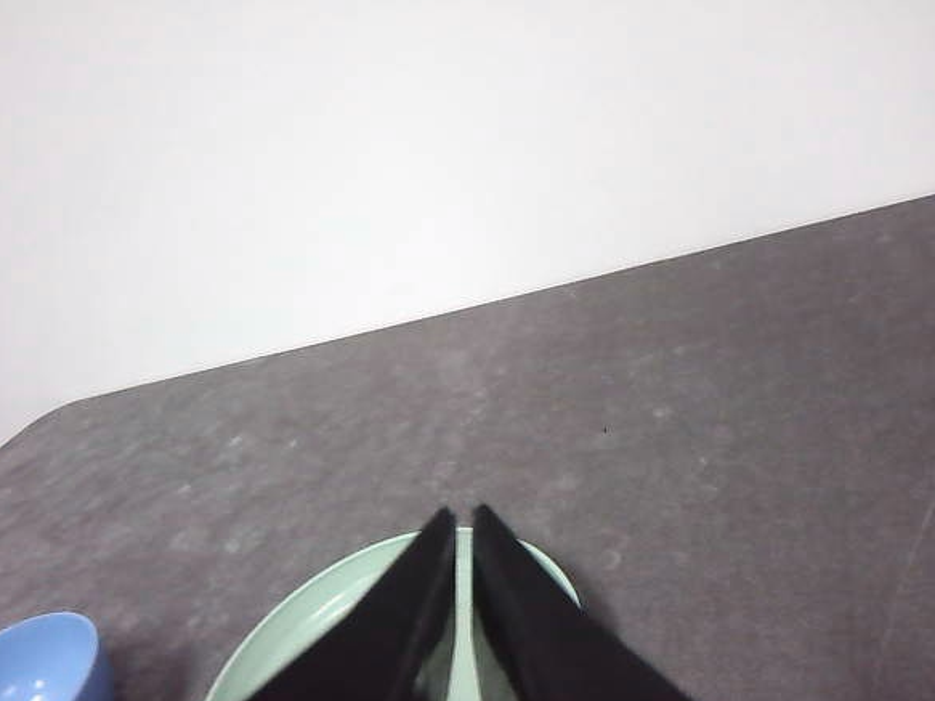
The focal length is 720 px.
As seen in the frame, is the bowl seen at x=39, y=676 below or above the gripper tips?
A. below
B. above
A
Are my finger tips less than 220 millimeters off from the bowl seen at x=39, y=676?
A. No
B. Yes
A
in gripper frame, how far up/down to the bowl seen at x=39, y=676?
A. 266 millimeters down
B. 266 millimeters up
A
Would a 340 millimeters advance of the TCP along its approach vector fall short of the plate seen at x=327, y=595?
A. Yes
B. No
B
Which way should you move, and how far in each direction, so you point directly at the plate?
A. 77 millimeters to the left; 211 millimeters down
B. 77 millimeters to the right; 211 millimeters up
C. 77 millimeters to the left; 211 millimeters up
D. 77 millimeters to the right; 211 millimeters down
A
